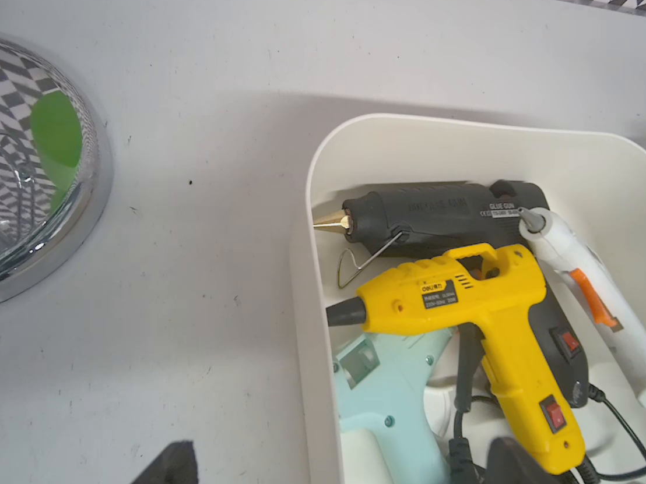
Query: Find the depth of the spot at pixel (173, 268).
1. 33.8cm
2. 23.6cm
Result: 2
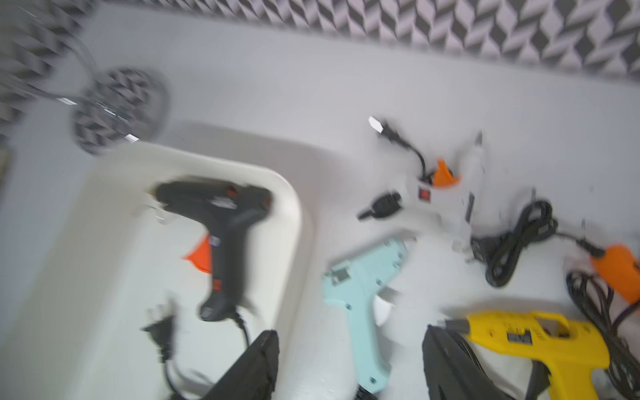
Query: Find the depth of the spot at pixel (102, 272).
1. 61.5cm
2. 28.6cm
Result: 2
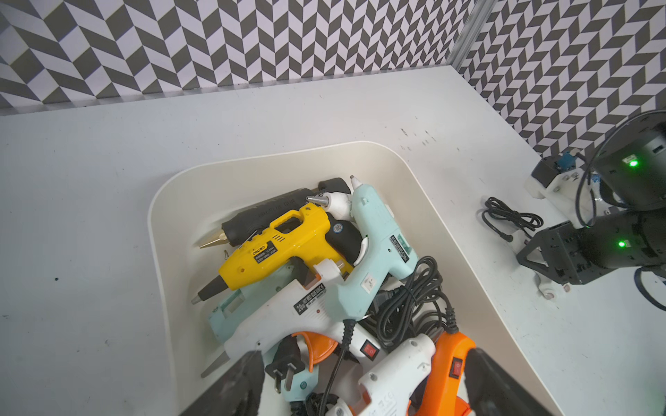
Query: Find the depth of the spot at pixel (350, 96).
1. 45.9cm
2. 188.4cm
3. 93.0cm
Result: 1
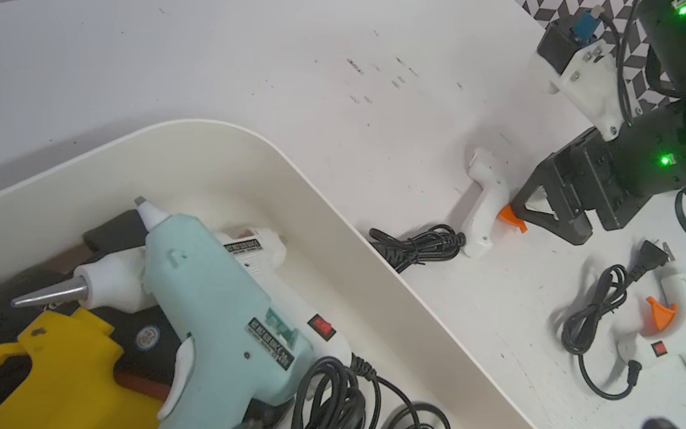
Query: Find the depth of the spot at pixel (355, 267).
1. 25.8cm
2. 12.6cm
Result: 1
